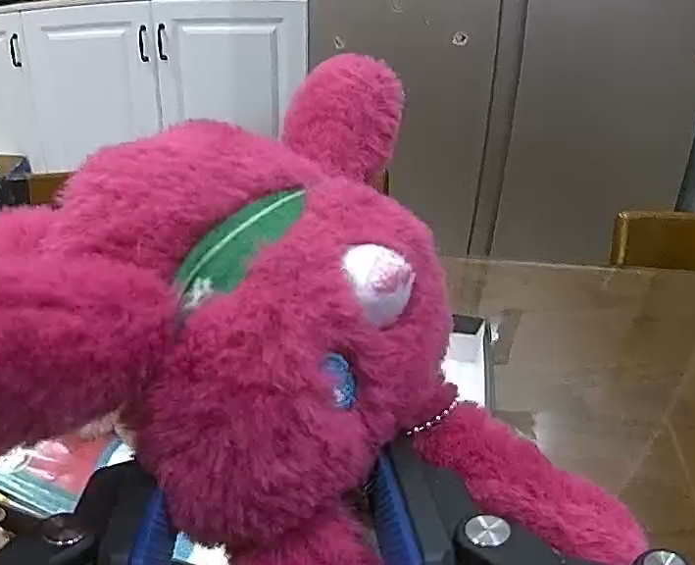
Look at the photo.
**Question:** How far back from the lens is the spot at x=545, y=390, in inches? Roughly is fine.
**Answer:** 16 inches.

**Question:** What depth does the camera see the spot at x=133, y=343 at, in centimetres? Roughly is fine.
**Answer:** 8 centimetres.

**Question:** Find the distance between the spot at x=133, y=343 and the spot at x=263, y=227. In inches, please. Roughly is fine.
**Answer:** 1 inch.

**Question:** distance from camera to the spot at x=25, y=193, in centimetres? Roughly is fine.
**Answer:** 59 centimetres.

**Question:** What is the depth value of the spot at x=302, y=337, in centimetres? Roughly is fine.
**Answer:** 9 centimetres.

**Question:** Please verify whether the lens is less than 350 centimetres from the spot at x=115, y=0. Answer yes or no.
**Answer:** Yes.

